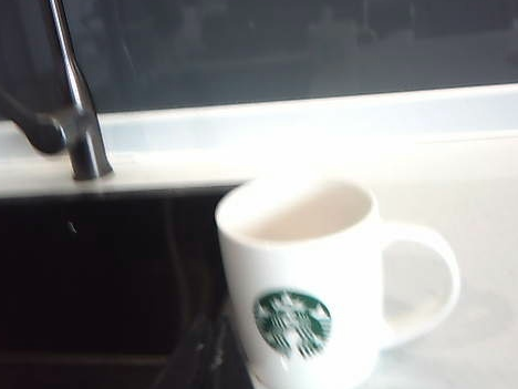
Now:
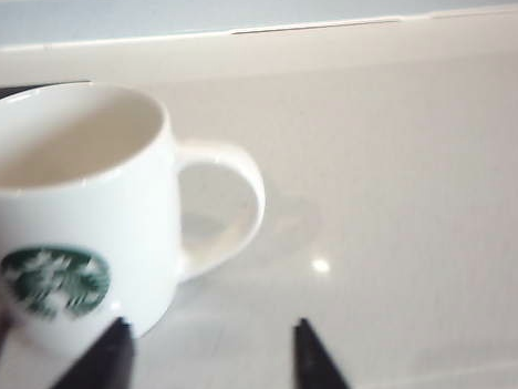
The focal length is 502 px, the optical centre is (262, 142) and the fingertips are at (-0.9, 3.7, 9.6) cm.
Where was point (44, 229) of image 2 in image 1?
[287, 276]
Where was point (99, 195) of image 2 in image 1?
[326, 254]
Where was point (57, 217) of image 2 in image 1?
[296, 267]
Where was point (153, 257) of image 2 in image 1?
[364, 317]
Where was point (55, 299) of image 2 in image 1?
[293, 338]
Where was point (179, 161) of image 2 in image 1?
[384, 240]
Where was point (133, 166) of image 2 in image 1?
[350, 235]
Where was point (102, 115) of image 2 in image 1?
[323, 198]
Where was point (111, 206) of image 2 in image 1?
[336, 264]
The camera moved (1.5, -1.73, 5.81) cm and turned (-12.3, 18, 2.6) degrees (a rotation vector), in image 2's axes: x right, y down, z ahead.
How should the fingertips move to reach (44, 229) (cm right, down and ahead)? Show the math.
Match in image 1: (287, 276)
Lens distortion: small
Corrected for the turn = (287, 276) rotated by (12.3, -18, -2.6) degrees = (131, 169)
Disparity in x = 131 − 44 = 87 px
Pixels from centre = 131 − 262 = -131 px
Depth = (focal length × move right − pixels from centre × move ahead) ÷ disparity = (502 × 1.5 − (-131) × 5.81) ÷ 87 = (753 − (-761.11)) ÷ 87 = 1514.11 ÷ 87 = 17.4 cm
Right of the camera = (x − centre x) × depth ÷ focal length = (44 − 262) × 17.4 ÷ 502 = -7.6 cm
Down from the camera = (y − centre y) × depth ÷ focal length = (229 − 142) × 17.4 ÷ 502 = 3.0 cm
From the fingertips = (right, down, depth) − fingertips = (-7.6, 3.0, 17.4) − (-0.9, 3.7, 9.6) = (-6.7, -0.7, 7.8) cm
If I closed now, would that point be between the fingertips? no
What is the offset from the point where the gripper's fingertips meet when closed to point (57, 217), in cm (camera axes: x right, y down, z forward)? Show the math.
Match in image 1: (296, 267)
Lens distortion: small
Corrected for the turn = (296, 267) rotated by (12.3, -18, -2.6) degrees = (140, 160)
Disparity in x = 140 − 57 = 83 px
Pixels from centre = 140 − 262 = -122 px
Depth = (focal length × move right − pixels from centre × move ahead) ÷ disparity = (502 × 1.5 − (-122) × 5.81) ÷ 83 = (753 − (-708.82)) ÷ 83 = 1461.82 ÷ 83 = 17.6 cm
Right of the camera = (x − centre x) × depth ÷ focal length = (57 − 262) × 17.6 ÷ 502 = -7.2 cm
Down from the camera = (y − centre y) × depth ÷ focal length = (217 − 142) × 17.6 ÷ 502 = 2.6 cm
From the fingertips = (right, down, depth) − fingertips = (-7.2, 2.6, 17.6) − (-0.9, 3.7, 9.6) = (-6.3, -1.1, 8.0) cm
If I closed now, would that point be between the fingertips? no
